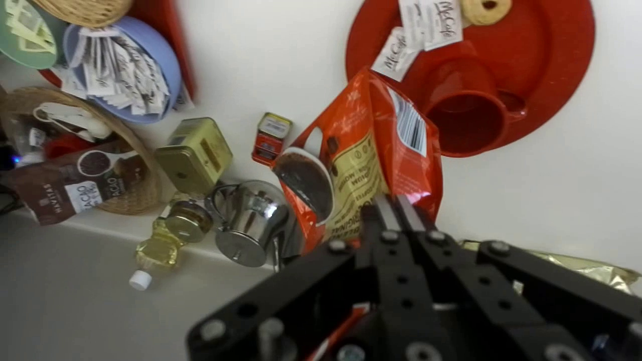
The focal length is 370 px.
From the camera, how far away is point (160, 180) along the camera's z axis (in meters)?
0.714

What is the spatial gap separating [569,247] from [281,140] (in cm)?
50.9

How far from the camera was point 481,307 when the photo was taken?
0.292 ft

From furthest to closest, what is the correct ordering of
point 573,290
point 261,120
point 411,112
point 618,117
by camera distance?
point 261,120 > point 618,117 > point 411,112 > point 573,290

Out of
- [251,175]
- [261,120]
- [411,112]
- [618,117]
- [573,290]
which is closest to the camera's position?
[573,290]

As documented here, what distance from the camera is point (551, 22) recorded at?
386mm

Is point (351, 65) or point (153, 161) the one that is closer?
point (351, 65)

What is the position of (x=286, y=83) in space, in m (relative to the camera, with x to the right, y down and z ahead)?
(-0.050, -0.142, 0.528)

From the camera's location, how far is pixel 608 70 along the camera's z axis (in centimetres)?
41.3

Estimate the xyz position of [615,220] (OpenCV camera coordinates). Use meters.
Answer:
(0.440, 0.057, 0.552)

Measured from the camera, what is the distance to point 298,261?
11.3 cm

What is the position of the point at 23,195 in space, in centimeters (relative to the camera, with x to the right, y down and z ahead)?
(-48.5, 2.2, 60.0)

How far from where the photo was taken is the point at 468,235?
2.148 feet

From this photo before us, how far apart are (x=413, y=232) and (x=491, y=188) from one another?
0.489 metres

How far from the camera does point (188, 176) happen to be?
22.67 inches

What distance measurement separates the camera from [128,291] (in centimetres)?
65.7

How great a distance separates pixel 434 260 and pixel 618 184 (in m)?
0.543

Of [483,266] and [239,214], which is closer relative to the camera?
[483,266]

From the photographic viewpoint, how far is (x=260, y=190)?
2.076 feet

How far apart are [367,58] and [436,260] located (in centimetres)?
39.8

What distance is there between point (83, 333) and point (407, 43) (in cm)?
67.4

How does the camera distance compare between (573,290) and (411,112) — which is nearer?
(573,290)

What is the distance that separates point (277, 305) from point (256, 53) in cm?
47.0
